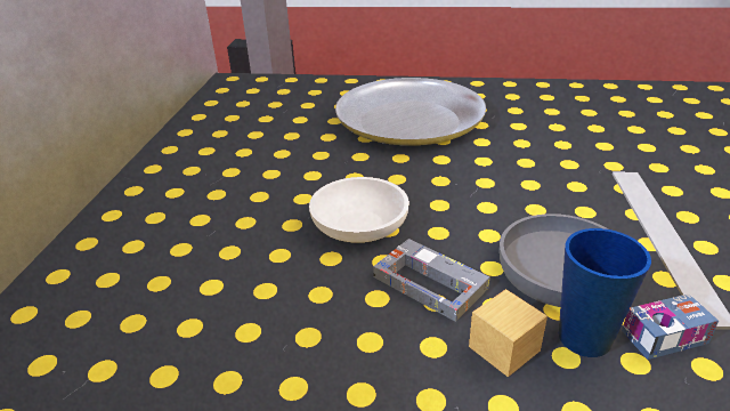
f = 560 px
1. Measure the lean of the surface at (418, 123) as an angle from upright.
90°
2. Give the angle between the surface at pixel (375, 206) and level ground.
29°
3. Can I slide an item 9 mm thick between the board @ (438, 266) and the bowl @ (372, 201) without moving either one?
Yep
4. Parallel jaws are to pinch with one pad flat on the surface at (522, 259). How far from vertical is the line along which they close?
0°
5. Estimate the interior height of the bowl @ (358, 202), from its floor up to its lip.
30 mm
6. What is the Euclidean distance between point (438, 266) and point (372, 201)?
150 mm
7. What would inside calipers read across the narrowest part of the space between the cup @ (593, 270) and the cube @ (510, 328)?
19 mm
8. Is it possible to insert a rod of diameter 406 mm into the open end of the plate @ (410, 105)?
Nope
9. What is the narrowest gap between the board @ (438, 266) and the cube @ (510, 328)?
30 mm
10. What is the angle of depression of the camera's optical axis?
34°
